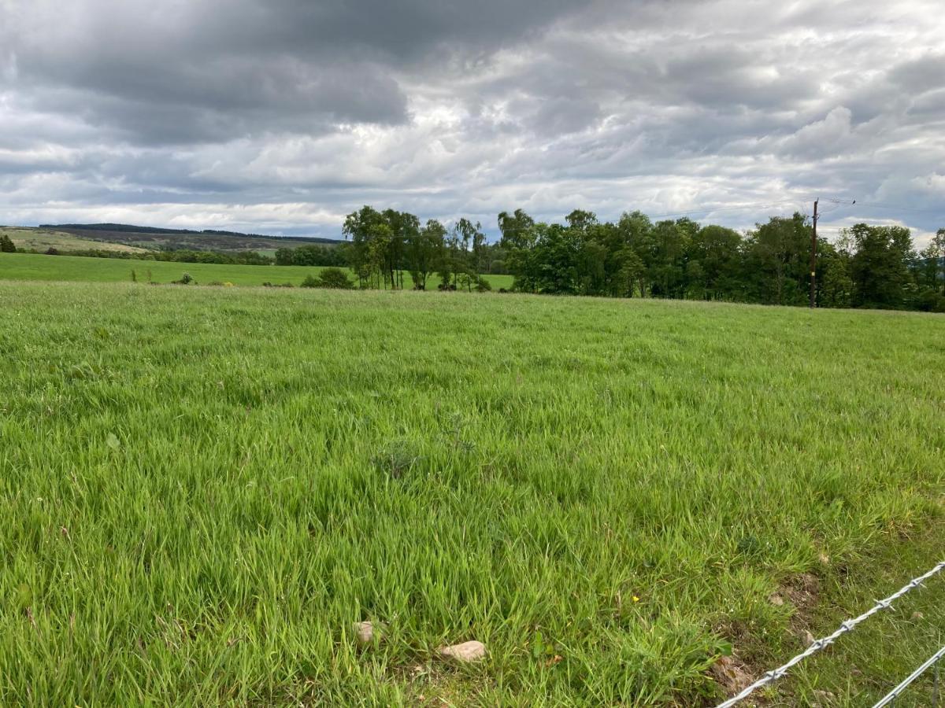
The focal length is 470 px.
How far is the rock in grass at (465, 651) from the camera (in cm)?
211.1
